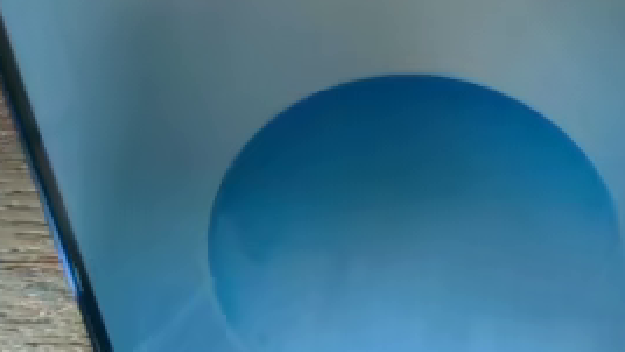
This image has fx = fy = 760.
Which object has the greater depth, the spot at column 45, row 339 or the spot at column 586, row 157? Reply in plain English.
Looks like the spot at column 45, row 339.

